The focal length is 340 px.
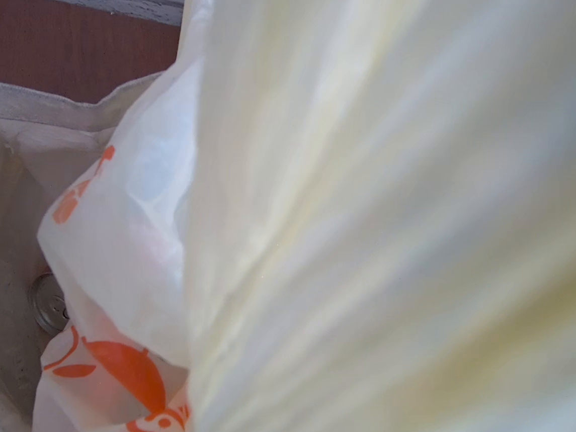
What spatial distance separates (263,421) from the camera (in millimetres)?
75

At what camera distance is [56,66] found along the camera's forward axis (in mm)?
422

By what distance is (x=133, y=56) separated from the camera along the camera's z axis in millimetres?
479

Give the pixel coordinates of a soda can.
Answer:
[47, 301]

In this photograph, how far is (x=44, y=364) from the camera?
0.410ft

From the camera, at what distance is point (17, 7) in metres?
0.423

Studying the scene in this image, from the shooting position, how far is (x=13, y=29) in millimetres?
411

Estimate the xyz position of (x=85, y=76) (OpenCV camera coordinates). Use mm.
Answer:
(-271, -174, 436)

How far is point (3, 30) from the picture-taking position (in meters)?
0.405

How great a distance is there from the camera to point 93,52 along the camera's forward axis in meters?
0.453

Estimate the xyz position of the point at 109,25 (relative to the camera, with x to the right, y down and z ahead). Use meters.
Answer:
(-0.259, -0.256, 0.479)
